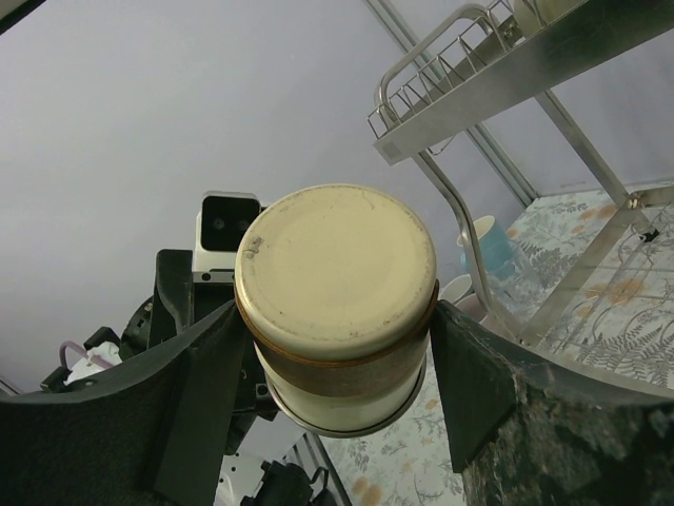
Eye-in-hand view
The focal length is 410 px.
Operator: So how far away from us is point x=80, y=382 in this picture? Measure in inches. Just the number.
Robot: 3.0
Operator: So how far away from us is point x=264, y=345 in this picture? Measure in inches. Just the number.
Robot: 4.6
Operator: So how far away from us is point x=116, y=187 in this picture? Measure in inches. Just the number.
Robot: 29.6
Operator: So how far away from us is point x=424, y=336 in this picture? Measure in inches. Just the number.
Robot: 5.0
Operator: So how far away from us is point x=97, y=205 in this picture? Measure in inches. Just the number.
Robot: 29.4
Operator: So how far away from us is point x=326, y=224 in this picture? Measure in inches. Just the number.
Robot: 5.3
